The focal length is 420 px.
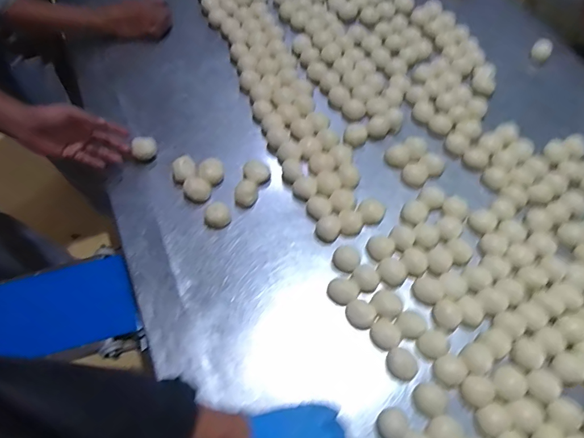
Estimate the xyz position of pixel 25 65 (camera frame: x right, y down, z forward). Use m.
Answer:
(-0.748, -0.432, 1.172)

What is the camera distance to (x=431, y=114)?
839mm

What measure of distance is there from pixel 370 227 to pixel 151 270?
0.375 m

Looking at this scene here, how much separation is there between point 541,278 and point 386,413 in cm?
33.2

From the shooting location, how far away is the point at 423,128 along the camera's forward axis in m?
0.835

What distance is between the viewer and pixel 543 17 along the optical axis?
3.848 feet

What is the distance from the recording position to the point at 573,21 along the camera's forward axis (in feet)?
3.686

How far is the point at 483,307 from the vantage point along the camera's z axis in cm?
64.4

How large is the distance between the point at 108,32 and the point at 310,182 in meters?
0.632

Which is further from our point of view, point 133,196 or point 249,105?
point 249,105

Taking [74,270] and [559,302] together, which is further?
[74,270]

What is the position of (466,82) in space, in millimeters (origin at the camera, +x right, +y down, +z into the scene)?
(371, -290, 886)

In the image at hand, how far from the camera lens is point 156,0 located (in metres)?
0.978

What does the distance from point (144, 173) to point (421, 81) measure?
598 millimetres

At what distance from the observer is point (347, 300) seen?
65.1 centimetres

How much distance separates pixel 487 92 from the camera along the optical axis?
0.869 metres

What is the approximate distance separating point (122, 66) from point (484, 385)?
0.978 m

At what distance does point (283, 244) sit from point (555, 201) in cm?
49.3

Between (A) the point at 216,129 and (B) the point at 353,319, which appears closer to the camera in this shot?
(B) the point at 353,319

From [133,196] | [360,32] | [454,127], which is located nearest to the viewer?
[133,196]

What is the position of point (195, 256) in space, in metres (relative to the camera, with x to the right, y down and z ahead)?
(-0.161, 0.062, 0.698)

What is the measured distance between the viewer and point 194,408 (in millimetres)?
471

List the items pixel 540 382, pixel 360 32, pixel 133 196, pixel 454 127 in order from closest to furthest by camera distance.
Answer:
pixel 540 382
pixel 133 196
pixel 454 127
pixel 360 32
